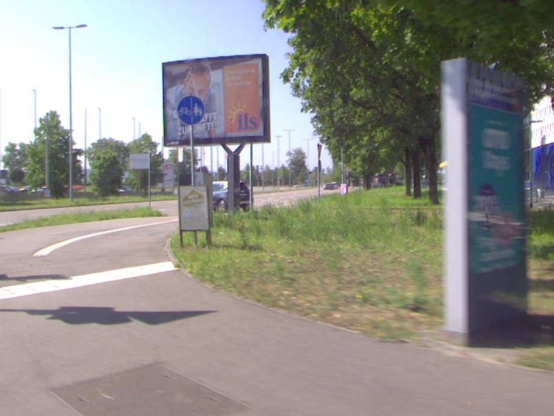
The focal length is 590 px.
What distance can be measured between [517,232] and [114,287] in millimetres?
5150

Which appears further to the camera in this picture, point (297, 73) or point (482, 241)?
point (297, 73)

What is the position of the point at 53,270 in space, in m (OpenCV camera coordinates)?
(-3.69, 0.99, 9.62)

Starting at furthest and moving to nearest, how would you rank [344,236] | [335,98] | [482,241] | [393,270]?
1. [335,98]
2. [344,236]
3. [393,270]
4. [482,241]

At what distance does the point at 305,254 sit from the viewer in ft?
37.0

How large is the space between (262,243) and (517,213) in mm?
7054

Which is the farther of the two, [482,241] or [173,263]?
[173,263]

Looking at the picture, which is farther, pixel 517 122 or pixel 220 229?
pixel 220 229

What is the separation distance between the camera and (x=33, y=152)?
6774 cm

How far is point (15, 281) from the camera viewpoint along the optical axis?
873cm

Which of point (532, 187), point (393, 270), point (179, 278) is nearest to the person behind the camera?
point (532, 187)

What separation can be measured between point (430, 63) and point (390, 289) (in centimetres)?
792

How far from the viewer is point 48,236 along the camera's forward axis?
48.9 feet

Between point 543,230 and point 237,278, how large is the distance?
34.4 feet

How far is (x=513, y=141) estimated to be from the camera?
578 centimetres

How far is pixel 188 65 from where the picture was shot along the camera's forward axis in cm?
1995

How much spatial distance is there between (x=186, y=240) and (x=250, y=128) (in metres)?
7.89

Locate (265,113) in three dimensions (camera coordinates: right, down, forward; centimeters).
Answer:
(-40, -302, 1934)

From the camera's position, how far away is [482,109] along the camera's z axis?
532cm

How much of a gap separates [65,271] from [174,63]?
12.1 metres

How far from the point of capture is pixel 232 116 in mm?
19662

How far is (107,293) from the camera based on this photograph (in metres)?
7.62

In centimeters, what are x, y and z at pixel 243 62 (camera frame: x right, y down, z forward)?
(-114, -468, 1950)
